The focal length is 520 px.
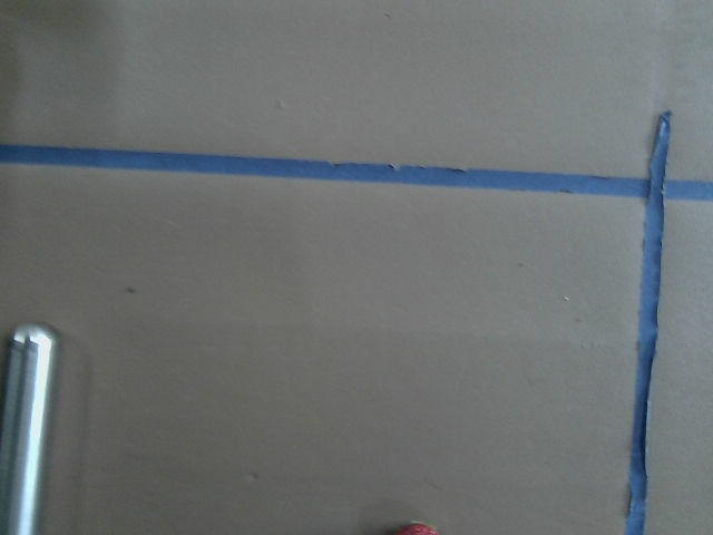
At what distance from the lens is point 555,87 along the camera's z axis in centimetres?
26.3

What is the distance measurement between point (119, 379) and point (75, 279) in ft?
0.18

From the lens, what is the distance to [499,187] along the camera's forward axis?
263 millimetres

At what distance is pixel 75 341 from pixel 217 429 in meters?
0.09

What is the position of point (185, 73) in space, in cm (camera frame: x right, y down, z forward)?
(-8.7, -10.1, 26.4)

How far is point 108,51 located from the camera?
0.867ft

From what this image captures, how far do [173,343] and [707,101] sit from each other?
0.981 ft

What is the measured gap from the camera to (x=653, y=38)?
263mm

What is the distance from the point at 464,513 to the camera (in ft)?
0.86

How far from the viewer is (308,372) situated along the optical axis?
0.26 metres

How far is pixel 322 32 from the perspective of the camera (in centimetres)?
26.4

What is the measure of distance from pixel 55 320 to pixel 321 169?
0.510ft

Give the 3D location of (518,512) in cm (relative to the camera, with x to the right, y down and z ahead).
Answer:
(8.2, 12.2, 26.2)

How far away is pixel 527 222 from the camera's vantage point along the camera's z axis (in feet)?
0.86

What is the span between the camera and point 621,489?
0.859ft

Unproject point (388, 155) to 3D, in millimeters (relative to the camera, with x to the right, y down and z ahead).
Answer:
(16, -58, 263)

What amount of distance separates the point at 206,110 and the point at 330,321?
0.12 metres

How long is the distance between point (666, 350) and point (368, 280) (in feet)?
0.51
